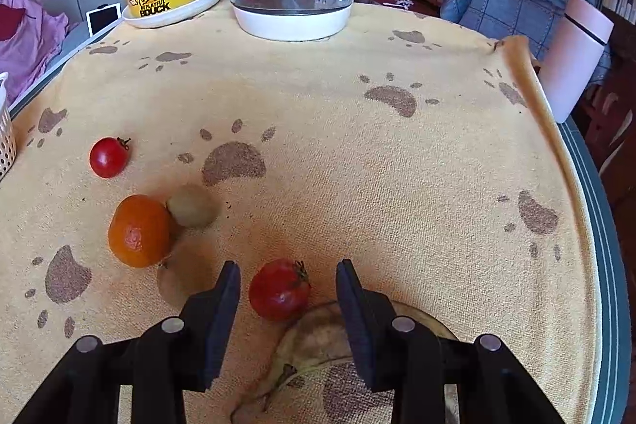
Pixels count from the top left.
After applying np.flipud to the image, which would appear lower, the small greenish-brown fruit at x=192, y=205 or the browned banana at x=314, y=343?
[A] the small greenish-brown fruit
[B] the browned banana

A

Going to the browned banana at x=314, y=343 after the small greenish-brown fruit at x=192, y=205, would the gripper head right or left?
[A] left
[B] right

B

If I tell someone standing where the camera is to look left of the browned banana at x=314, y=343 to find the small greenish-brown fruit at x=192, y=205, is that correct advice?
[A] no
[B] yes

B

If the robot collected items in top-down order as shown in the photo, which of the small greenish-brown fruit at x=192, y=205 or the red tomato at x=279, y=295 would be collected later?
[A] the red tomato
[B] the small greenish-brown fruit

A

